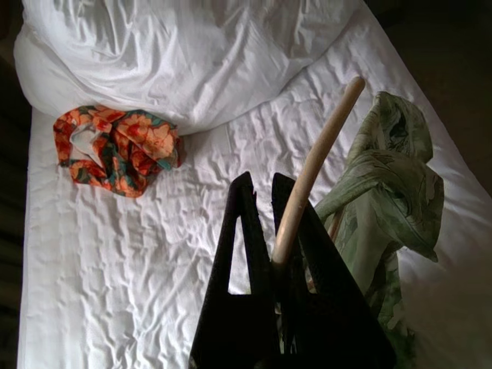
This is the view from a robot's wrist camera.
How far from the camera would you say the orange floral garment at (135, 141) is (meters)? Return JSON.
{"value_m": 0.922}
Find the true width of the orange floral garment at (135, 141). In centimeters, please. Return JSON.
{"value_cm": 22.3}
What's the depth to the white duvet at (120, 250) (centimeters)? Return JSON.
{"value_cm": 92.3}
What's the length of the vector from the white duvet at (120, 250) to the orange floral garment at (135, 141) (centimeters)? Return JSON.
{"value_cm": 29.0}
